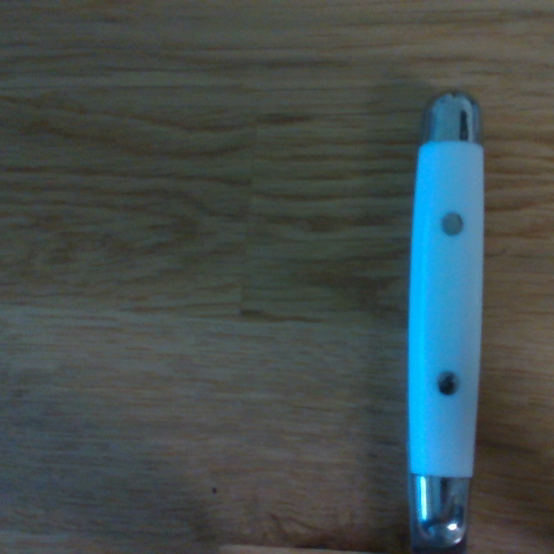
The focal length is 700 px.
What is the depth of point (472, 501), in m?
0.151
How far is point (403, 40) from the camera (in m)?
0.167
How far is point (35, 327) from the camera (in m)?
0.156
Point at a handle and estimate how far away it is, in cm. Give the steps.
Pixel: (447, 323)
Opposite edges: (407, 322), (480, 324)
Span in the image = √((480 - 407)² + (324 - 322)²) = 73 px
True span ≈ 1.5 cm
Depth = focal length · true span / span in the image = 700 · 1.5 / 73 = 14.4 cm
